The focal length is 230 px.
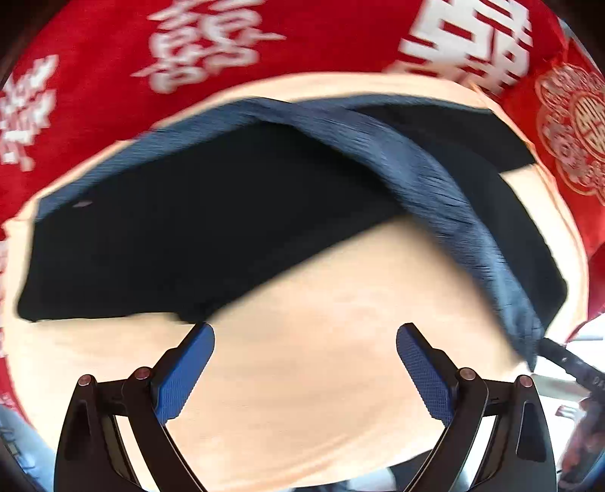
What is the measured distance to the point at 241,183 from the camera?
0.679ft

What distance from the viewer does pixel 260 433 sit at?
16.4 cm

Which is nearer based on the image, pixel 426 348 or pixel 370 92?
pixel 426 348

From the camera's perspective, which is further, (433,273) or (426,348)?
(433,273)

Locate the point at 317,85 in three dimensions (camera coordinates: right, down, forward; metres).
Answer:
(0.020, -0.242, 0.259)

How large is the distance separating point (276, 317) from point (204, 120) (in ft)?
0.77

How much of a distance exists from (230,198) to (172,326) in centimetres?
13.3

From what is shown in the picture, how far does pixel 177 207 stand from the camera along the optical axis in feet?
0.66

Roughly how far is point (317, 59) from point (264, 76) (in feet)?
0.27

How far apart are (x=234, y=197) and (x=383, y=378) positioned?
211 mm

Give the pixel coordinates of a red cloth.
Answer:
(95,57)

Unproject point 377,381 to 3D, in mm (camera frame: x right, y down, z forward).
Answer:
(65, 105, 177)

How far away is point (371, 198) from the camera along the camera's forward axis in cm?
20.7

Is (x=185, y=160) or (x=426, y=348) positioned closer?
(x=426, y=348)

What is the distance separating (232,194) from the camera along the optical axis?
0.20m

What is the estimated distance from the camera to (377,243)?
207 millimetres

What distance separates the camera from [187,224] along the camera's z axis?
196 mm

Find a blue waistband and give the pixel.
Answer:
(435, 182)

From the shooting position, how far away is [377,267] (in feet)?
0.66
